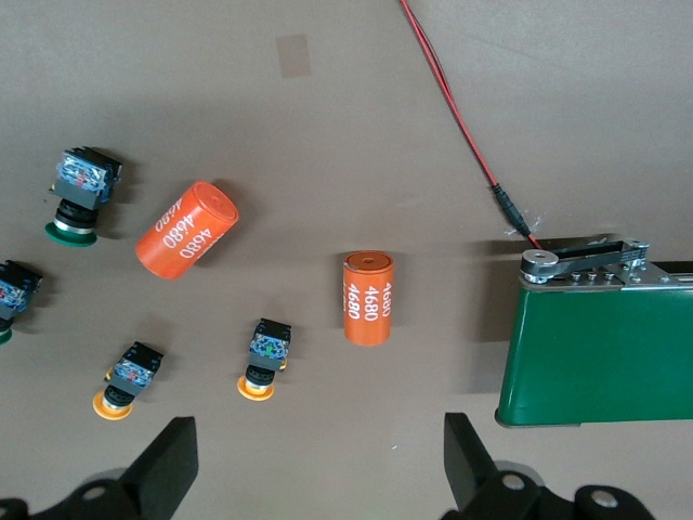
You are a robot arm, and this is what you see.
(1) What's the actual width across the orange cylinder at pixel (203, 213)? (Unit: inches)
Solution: Around 1.7in, I'd say.
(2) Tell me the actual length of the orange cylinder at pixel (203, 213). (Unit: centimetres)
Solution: I make the orange cylinder at pixel (203, 213) about 9.0cm.
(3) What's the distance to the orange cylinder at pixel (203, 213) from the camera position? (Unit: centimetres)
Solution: Roughly 33.6cm from the viewpoint.
